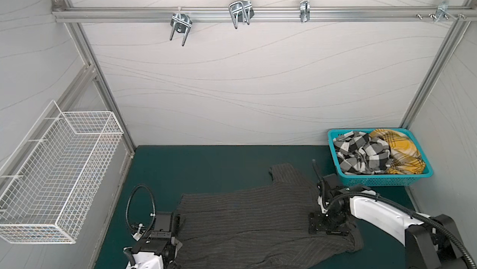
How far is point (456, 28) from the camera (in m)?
0.869
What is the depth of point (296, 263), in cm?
87.7
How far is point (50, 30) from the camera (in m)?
0.786
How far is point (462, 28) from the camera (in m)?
0.866
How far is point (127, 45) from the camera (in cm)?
92.3
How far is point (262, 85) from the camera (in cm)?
103.2
